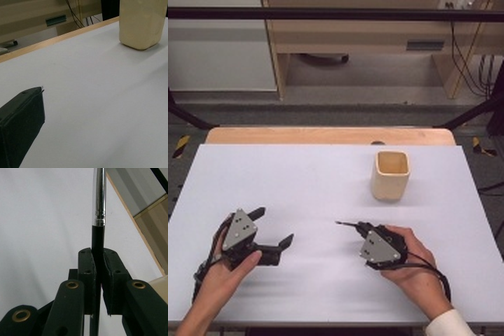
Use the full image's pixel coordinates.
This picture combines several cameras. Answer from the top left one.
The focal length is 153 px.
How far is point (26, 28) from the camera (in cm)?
131.2
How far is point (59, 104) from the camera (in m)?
0.229
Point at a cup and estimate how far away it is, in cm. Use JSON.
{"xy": [142, 22], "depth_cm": 30.4}
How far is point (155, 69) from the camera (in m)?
0.286
